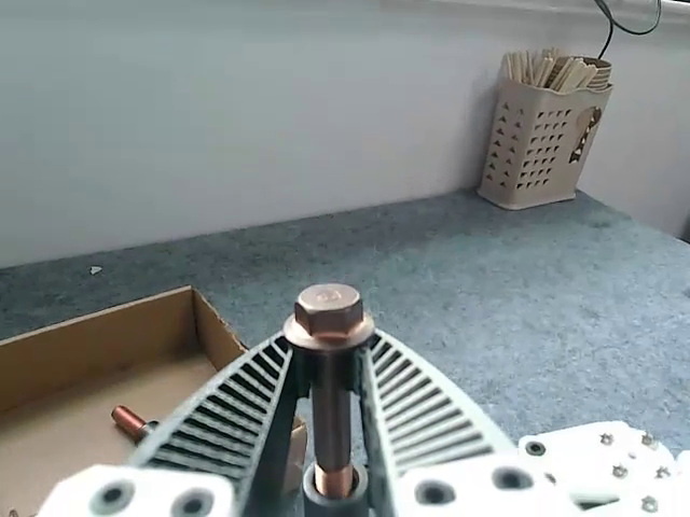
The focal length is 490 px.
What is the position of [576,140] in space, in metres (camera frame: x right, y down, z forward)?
(0.303, -0.156, 0.639)

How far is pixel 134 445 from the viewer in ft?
0.95

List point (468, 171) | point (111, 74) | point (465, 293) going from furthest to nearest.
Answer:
point (468, 171) > point (465, 293) > point (111, 74)

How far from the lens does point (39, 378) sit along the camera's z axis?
1.009ft

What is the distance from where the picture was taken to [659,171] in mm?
893

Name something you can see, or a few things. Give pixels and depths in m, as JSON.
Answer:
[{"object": "copper hex-headed bolt", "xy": [332, 401], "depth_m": 0.123}, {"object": "pale wall", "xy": [270, 97], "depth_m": 0.481}]

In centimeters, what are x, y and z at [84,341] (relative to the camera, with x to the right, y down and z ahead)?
(-16.8, 5.3, 31.7)

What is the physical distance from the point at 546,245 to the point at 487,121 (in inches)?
7.45

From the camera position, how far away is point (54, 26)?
0.37 meters

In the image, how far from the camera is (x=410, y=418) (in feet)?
0.31

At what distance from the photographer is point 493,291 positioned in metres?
0.48

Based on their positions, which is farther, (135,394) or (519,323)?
(519,323)

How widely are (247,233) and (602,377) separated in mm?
361

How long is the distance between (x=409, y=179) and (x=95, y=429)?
0.46 metres

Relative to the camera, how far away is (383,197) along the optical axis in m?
0.62

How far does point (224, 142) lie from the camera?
18.93 inches

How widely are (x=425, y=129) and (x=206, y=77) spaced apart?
276 mm

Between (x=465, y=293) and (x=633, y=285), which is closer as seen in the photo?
(x=465, y=293)
